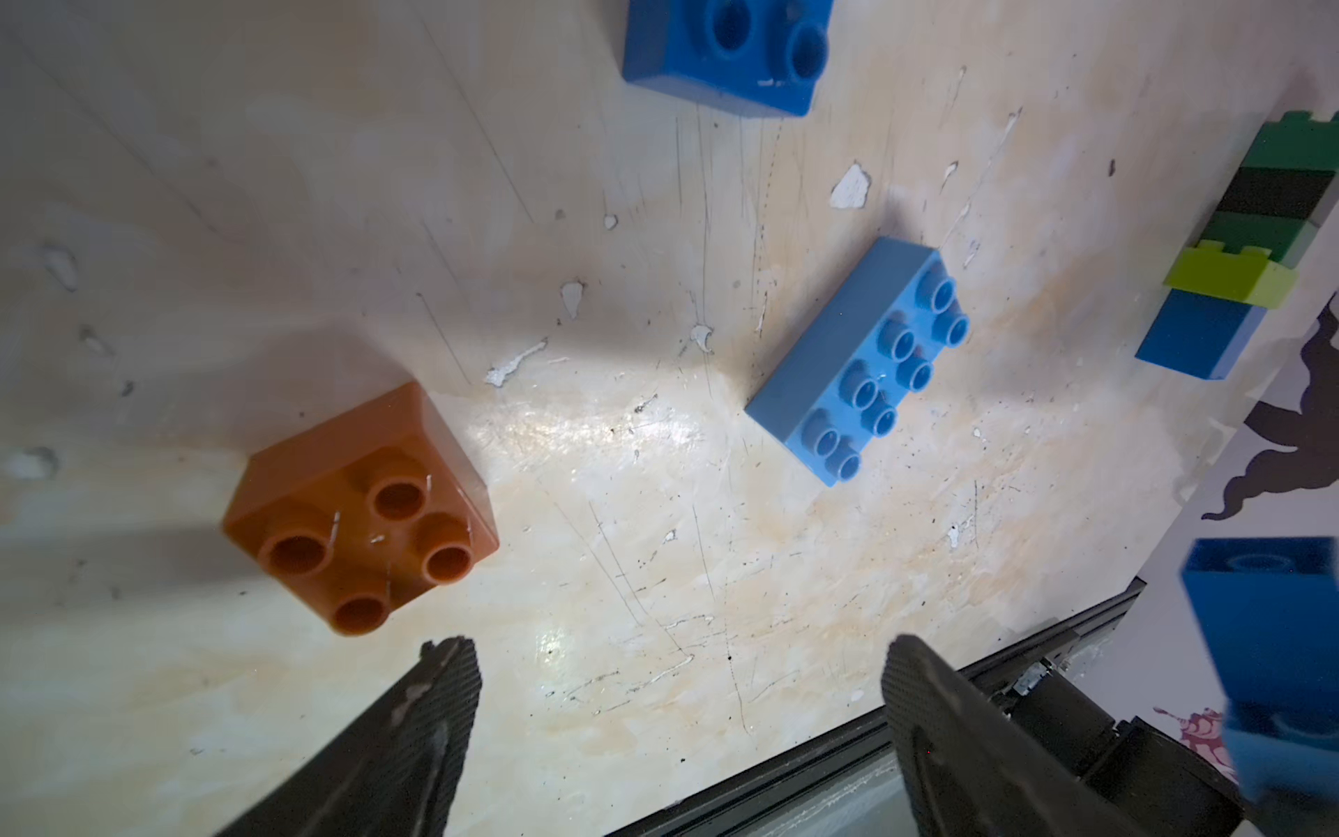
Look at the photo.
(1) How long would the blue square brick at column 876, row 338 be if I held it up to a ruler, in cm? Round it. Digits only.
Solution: 6
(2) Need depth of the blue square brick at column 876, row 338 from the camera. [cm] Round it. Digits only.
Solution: 13
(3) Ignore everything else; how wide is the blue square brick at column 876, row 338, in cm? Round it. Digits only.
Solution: 4
